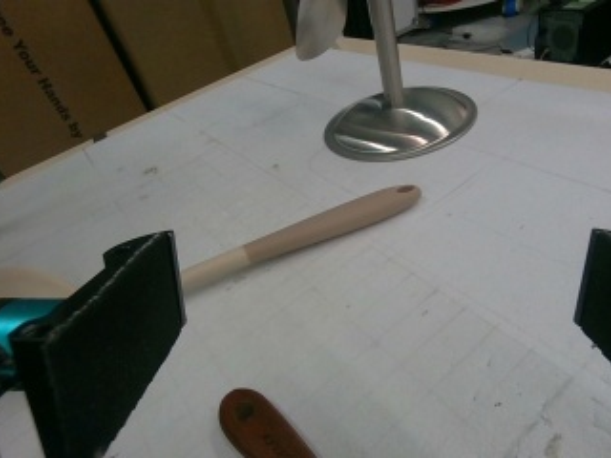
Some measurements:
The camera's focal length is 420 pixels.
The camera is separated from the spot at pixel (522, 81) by 0.395 m.
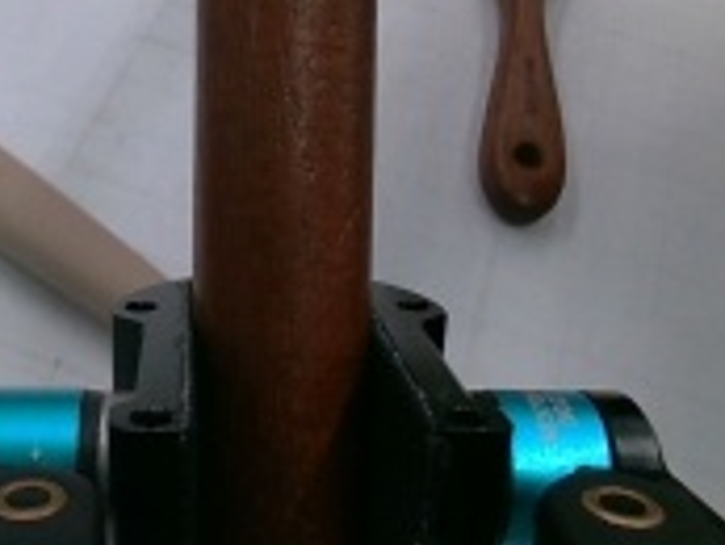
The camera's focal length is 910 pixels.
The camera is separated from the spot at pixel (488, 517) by 0.075 m.
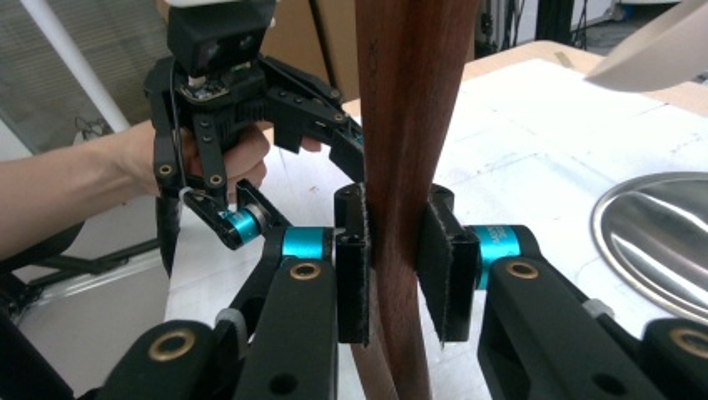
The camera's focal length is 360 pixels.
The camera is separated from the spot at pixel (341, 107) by 0.246 m.
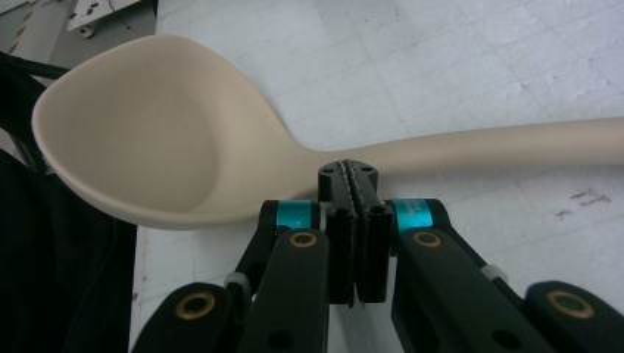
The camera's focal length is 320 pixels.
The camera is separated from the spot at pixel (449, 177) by 0.104 m.
